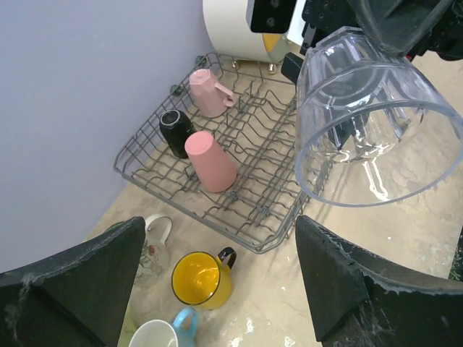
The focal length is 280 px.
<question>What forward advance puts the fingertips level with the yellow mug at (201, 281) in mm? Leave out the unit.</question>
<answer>136</answer>
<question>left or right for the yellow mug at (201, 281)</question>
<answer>left</answer>
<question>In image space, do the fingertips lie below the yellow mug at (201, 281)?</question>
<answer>no</answer>
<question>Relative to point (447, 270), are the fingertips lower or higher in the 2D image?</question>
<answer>higher</answer>
